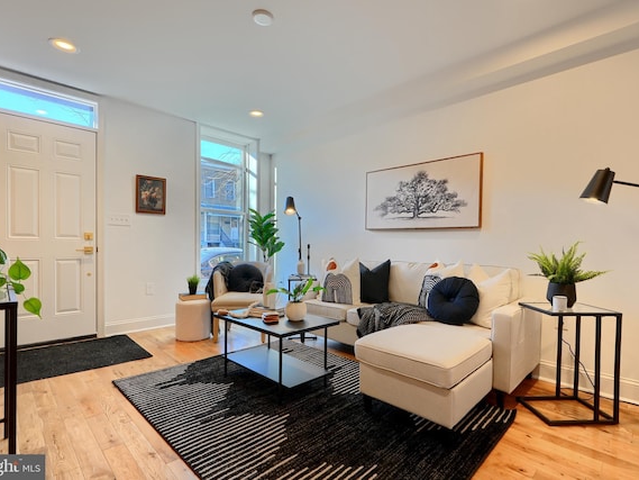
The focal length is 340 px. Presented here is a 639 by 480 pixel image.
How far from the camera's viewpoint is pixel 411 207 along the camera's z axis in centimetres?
345

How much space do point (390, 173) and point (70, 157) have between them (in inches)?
130

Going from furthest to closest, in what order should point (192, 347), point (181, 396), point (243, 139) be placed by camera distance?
point (243, 139) → point (192, 347) → point (181, 396)

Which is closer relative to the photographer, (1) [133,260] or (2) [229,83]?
(2) [229,83]

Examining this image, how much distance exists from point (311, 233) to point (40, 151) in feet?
9.67

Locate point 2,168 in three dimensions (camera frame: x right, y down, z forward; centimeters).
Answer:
(-286, -65, 312)

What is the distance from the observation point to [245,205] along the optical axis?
197 inches

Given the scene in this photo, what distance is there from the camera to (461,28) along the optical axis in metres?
2.31

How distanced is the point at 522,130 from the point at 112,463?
347 cm

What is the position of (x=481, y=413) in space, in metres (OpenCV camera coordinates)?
(0.99, 1.06, 2.05)

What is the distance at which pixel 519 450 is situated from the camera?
5.56 ft

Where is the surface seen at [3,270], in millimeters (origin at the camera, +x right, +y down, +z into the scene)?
(-2742, 263, 2996)

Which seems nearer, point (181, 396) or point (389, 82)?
point (181, 396)

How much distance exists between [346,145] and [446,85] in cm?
141

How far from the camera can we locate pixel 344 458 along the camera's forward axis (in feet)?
5.30

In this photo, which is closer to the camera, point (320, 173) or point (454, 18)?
point (454, 18)

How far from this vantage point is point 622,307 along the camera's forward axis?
90.7 inches

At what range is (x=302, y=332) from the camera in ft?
7.38

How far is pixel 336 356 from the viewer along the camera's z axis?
9.96ft

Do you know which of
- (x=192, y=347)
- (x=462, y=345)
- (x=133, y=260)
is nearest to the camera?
(x=462, y=345)

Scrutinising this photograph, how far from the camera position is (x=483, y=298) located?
2.49 metres

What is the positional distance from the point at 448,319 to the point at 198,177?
3.47 m

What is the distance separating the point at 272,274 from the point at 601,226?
3.04 meters
